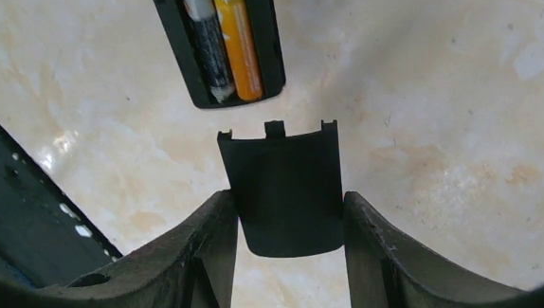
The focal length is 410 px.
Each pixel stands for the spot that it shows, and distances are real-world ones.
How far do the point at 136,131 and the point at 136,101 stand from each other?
17 mm

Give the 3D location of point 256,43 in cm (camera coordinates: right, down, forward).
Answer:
(-0.5, -3.8, 14.0)

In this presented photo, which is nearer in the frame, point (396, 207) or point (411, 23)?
point (411, 23)

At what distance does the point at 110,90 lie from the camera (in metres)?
0.242

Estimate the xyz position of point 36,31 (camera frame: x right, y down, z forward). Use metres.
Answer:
(-0.138, -0.072, 0.246)

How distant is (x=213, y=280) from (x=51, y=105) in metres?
0.202

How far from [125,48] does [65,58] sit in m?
0.040

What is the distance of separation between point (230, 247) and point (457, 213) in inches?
5.25

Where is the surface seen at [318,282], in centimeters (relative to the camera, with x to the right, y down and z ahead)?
(2.7, 7.4, 23.6)

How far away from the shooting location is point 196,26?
5.22 inches

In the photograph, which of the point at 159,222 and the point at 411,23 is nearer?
the point at 411,23

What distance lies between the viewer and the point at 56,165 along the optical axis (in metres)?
0.263

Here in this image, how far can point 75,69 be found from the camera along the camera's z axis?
0.804 ft

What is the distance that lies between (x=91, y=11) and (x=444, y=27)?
7.51 inches

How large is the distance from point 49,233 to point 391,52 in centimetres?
23.8

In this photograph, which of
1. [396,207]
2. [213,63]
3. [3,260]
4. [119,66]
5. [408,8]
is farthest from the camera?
[3,260]

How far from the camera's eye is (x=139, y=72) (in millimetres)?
235

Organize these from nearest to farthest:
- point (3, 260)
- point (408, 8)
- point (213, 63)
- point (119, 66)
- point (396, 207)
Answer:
1. point (213, 63)
2. point (408, 8)
3. point (396, 207)
4. point (119, 66)
5. point (3, 260)

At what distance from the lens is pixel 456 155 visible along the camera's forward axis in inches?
7.94

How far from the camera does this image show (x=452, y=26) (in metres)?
0.189

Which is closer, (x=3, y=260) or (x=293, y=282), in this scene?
(x=293, y=282)

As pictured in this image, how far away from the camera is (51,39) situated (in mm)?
245

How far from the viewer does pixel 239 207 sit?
0.146 m
